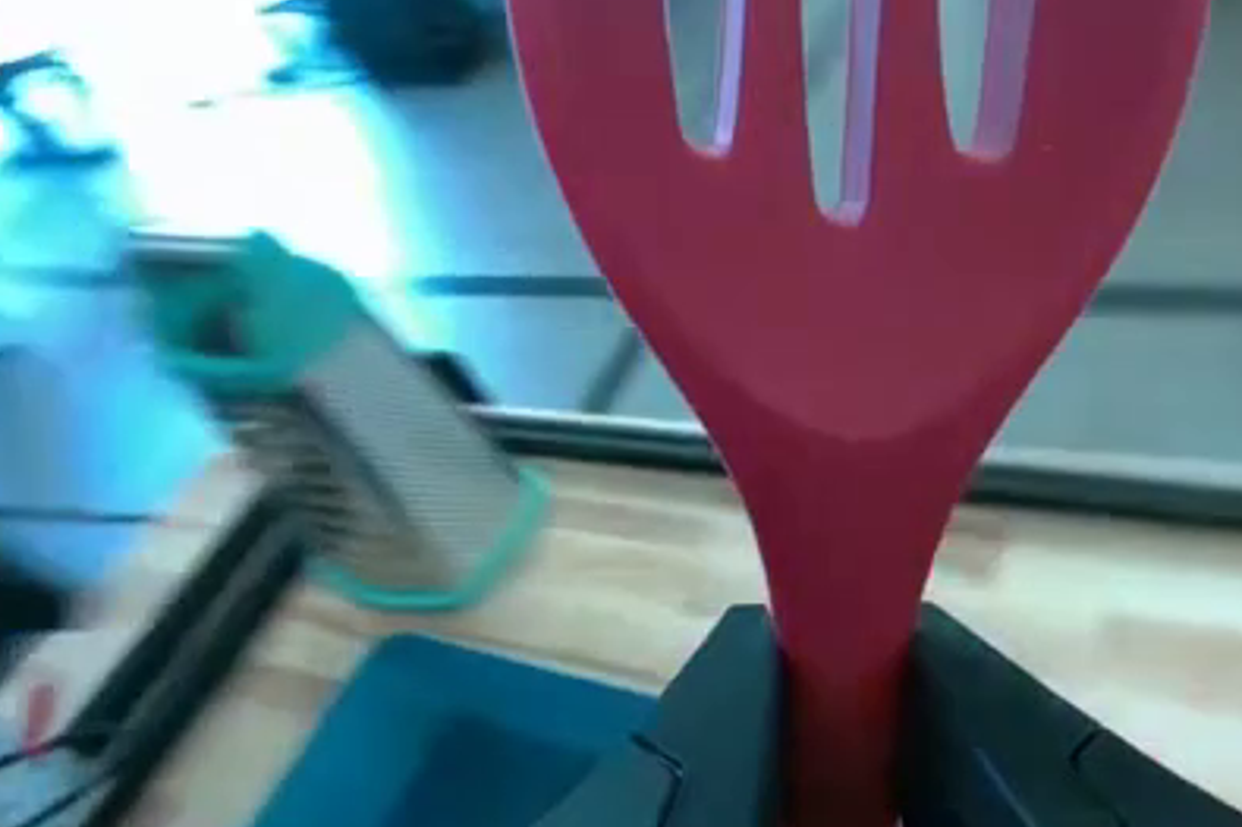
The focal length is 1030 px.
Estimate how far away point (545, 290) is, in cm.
247.4
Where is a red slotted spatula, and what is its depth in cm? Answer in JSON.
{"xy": [853, 331], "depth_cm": 8.9}
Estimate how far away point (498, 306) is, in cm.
249.1
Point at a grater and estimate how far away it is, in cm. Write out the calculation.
Location: (413, 501)
Edges: (152, 240), (489, 588)
Apparent size = sqrt((489 - 152)^2 + (588 - 240)^2) = 484 px
Physical size ≈ 26.0 cm
Depth = focal length * physical size / apparent size = 1030 * 26.0 / 484 = 55.3 cm
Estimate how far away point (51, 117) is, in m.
3.99
